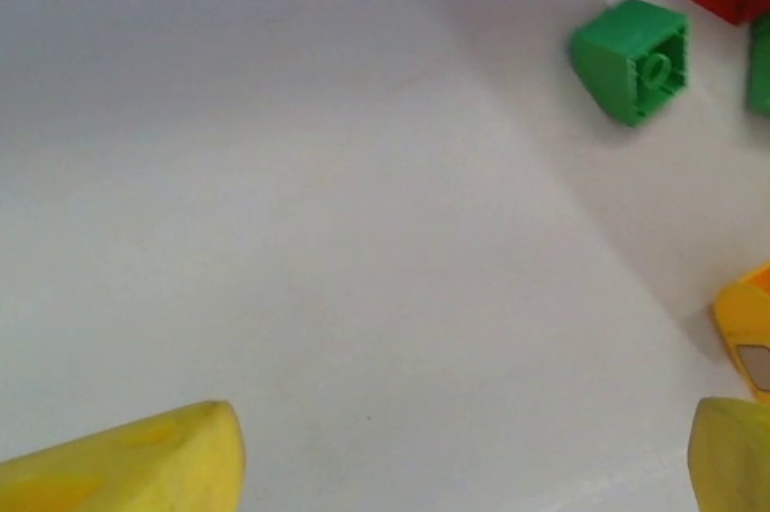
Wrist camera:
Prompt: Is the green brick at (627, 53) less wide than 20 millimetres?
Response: no

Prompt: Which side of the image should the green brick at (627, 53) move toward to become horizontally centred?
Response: left

